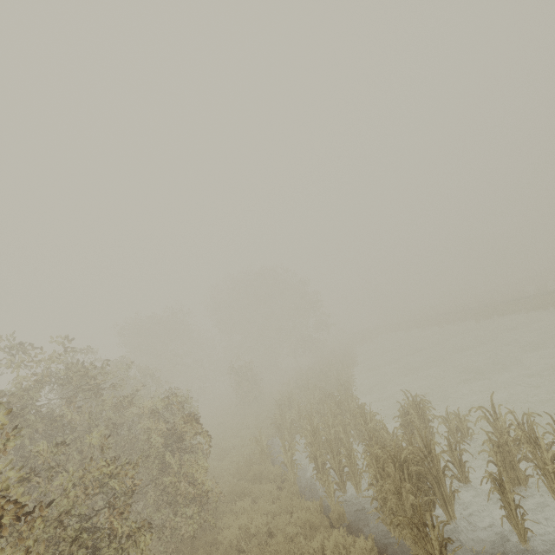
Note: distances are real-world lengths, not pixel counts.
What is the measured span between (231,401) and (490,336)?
25.1 metres

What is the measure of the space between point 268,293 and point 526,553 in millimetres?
31176

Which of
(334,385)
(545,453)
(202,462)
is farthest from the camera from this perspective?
(334,385)

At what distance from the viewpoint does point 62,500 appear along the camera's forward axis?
467 centimetres

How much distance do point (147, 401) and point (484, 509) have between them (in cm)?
928

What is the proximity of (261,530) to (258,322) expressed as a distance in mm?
32669

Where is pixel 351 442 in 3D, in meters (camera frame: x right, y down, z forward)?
(2.76, 6.16, 10.34)

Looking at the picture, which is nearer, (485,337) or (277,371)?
(485,337)

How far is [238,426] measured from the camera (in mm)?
17250

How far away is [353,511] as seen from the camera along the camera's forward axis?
24.9 feet

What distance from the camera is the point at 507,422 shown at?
10383 millimetres

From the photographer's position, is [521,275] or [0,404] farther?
[521,275]

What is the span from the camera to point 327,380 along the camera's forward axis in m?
20.1

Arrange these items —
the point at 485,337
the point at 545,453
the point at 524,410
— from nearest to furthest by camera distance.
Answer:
the point at 545,453 → the point at 524,410 → the point at 485,337

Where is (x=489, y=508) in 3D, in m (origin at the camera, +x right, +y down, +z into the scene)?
(4.92, 5.36, 6.43)

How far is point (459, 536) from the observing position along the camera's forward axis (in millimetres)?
5883

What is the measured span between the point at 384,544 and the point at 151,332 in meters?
28.9

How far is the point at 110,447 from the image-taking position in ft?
18.4

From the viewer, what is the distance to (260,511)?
8.08m

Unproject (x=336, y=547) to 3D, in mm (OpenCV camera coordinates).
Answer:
(1269, 5772, 5930)
